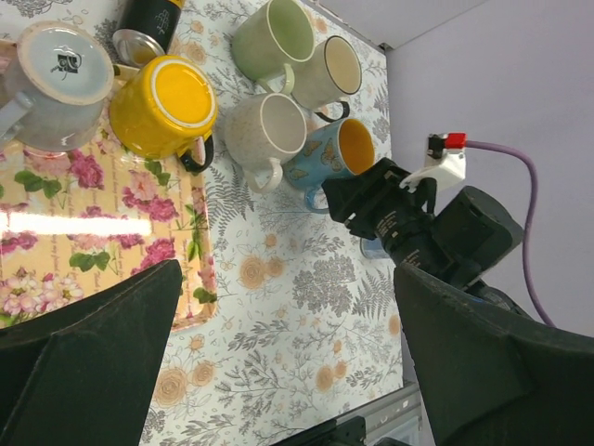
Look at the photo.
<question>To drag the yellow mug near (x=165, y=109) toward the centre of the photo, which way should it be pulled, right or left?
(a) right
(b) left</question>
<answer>(a) right</answer>
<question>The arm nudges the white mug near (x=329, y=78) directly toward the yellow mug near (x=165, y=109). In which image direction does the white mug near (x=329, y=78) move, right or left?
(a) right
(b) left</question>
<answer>(b) left</answer>
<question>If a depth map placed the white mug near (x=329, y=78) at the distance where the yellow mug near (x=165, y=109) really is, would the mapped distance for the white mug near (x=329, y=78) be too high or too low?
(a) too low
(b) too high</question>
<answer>(a) too low</answer>
